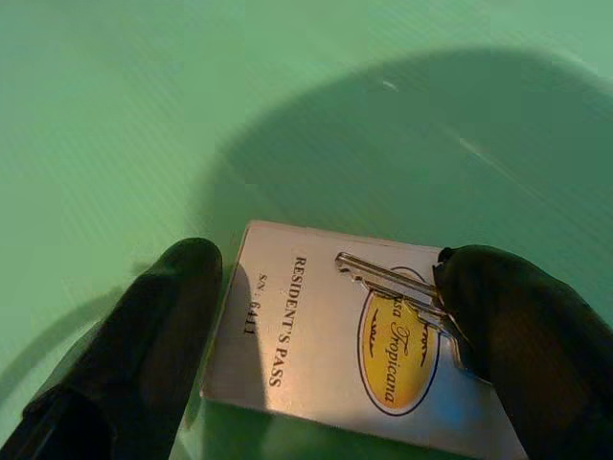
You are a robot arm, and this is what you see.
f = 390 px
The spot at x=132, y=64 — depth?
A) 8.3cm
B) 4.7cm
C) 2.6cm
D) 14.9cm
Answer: D
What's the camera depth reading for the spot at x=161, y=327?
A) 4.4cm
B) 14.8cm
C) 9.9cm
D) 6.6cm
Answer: D
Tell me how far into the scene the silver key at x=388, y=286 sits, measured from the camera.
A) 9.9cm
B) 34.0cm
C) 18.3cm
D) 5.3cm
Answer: A
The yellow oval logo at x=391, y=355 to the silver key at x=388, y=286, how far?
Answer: 1.7cm
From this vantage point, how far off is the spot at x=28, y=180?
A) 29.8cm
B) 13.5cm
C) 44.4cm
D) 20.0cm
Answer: B
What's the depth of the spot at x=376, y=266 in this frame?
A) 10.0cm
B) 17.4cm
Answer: A
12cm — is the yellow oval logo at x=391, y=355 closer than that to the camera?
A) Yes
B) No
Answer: A
